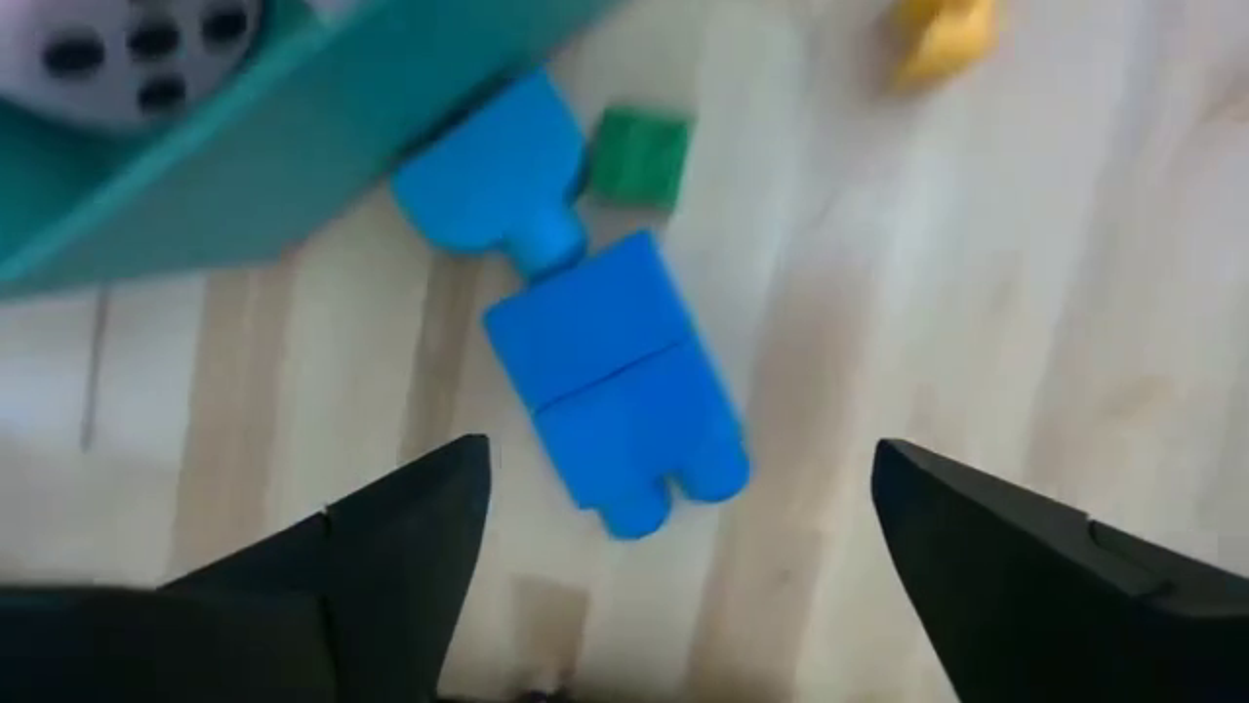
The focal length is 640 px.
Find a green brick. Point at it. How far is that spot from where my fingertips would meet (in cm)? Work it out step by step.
Where the fingertips would meet: pixel (686, 462), depth ≈ 10.9 cm
Green brick: pixel (639, 149), depth ≈ 22.3 cm
Ahead = object depth − fingertip depth = 22.3 − 10.9 = 11.4 cm
Right of the fingertips ≈ -0.6 cm
Down from the fingertips ≈ -9.0 cm
Straight-line distance = √(ahead² + right² + down²) = √(11.4² + (-0.6)² + (-9.0)²) = 14.5 cm
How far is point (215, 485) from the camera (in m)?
0.261
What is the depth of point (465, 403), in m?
0.254
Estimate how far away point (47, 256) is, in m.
0.131
